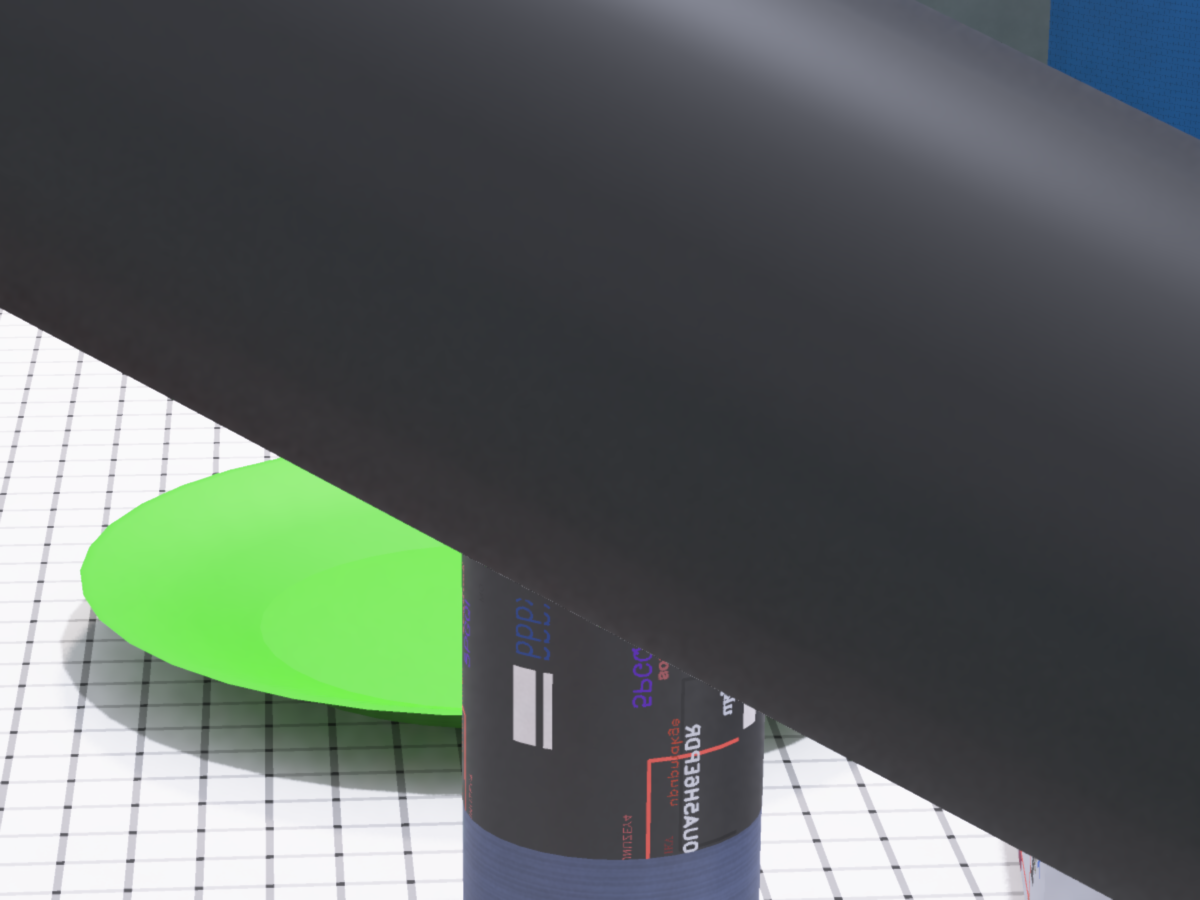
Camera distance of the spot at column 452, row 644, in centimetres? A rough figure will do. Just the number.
87
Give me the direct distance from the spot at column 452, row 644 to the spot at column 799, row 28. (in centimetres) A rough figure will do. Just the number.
55
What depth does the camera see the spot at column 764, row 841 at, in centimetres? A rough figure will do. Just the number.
76
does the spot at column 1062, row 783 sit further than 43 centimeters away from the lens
No.
